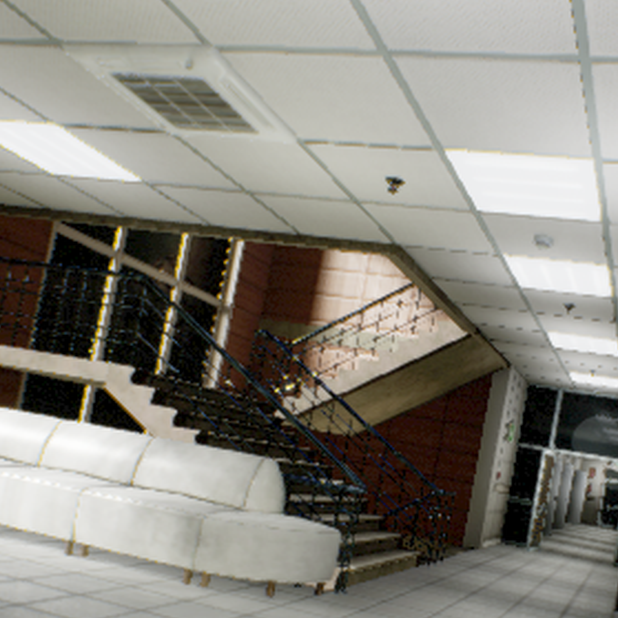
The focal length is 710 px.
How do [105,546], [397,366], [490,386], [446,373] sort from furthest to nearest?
1. [490,386]
2. [446,373]
3. [397,366]
4. [105,546]

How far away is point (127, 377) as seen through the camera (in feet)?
25.9

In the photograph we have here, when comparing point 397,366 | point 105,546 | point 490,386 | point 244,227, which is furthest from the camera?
point 490,386

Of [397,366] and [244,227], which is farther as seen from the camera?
[397,366]

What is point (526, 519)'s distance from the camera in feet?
42.8

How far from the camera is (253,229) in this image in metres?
7.60

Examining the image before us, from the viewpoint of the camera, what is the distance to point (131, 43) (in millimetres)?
4571

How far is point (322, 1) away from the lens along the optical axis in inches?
142

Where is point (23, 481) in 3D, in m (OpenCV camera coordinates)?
(-2.40, 1.56, 6.68)

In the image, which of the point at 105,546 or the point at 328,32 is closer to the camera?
the point at 328,32

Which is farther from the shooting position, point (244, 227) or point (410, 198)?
point (244, 227)

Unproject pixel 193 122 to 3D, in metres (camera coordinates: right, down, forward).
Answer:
(-0.67, -1.15, 5.24)

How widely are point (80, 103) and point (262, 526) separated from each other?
128 inches

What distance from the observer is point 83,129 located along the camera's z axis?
6.09 meters

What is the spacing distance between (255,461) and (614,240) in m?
3.67

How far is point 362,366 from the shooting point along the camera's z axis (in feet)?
34.0

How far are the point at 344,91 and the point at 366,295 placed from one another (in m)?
9.37

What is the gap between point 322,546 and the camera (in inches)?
233

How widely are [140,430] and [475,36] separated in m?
9.70

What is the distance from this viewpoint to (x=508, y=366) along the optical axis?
474 inches

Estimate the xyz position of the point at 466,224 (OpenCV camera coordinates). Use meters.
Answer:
(1.31, -0.67, 5.90)

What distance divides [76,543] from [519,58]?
18.9ft

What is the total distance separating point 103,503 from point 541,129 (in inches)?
180
